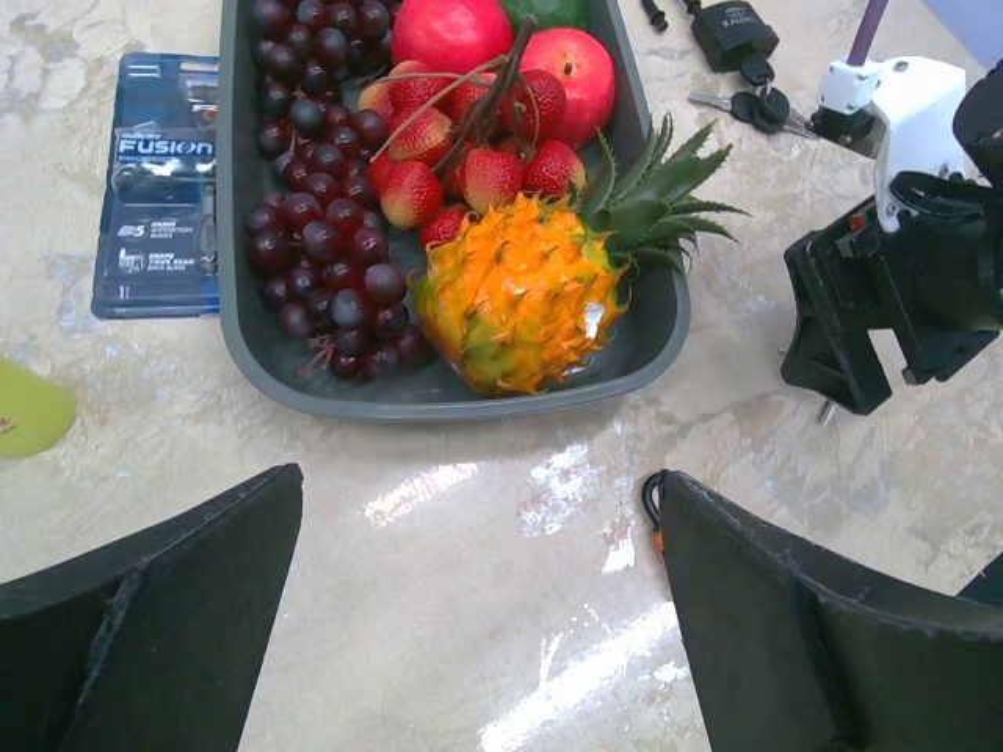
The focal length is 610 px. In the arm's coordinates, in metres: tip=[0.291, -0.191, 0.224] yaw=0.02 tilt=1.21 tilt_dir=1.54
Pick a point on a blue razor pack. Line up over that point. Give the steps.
Blue razor pack: at (154, 270)
Where the gripper would land: (442, 557)
Offset right in the image ≈ -0.180 m
Offset up in the image ≈ 0.163 m
Image right, in the arm's axes = (cos(yaw), sin(yaw)) = (cos(0.02), sin(0.02)) = (1.000, 0.020)
Image up, in the arm's axes = (-sin(yaw), cos(yaw)) = (-0.020, 1.000)
Move = offset right × image right + offset up × image up = -0.180 × (1.000, 0.020) + 0.163 × (-0.020, 1.000) = (-0.183, 0.159) m
Goal = tip + move = (0.291, -0.191) + (-0.183, 0.159) = (0.108, -0.032) m
Distance to move = √((-0.183)² + 0.159²) = 0.242 m
Lined up to begin with (within 0.02 m)? 0.242 ≥ 0.02, so no
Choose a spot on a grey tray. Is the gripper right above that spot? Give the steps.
Grey tray: at (649, 332)
Where the gripper would land: (442, 557)
Offset right in the image ≈ 0.120 m
Offset up in the image ≈ 0.131 m
Image right, in the arm's axes = (cos(yaw), sin(yaw)) = (cos(0.02), sin(0.02)) = (1.000, 0.020)
Image up, in the arm's axes = (-sin(yaw), cos(yaw)) = (-0.020, 1.000)
Move = offset right × image right + offset up × image up = 0.120 × (1.000, 0.020) + 0.131 × (-0.020, 1.000) = (0.117, 0.133) m
Goal = tip + move = (0.291, -0.191) + (0.117, 0.133) = (0.408, -0.058) m
Distance to move = √(0.117² + 0.133²) = 0.177 m
Lined up (within 0.02 m)? 0.177 ≥ 0.02, so no
